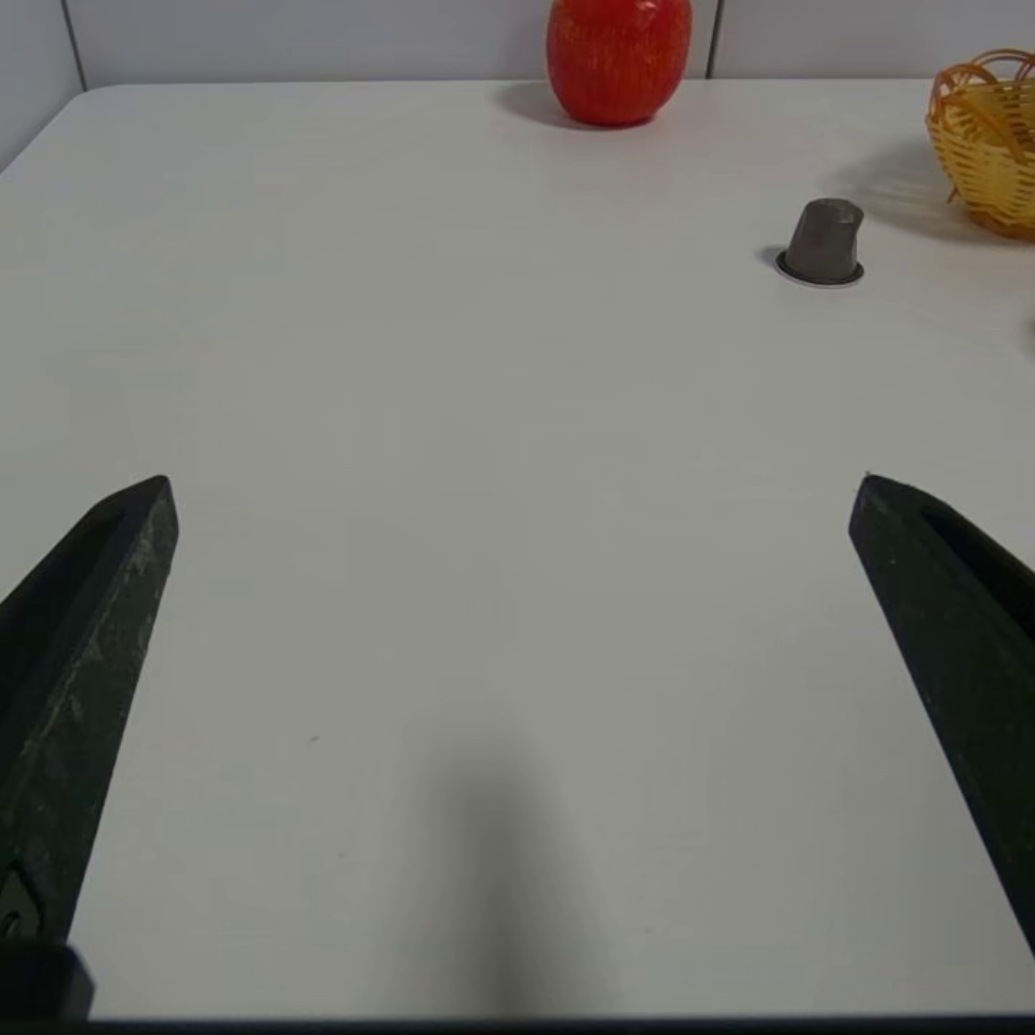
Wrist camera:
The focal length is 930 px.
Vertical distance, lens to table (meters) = 0.182
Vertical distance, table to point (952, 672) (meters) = 0.102
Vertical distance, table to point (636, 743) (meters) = 0.000
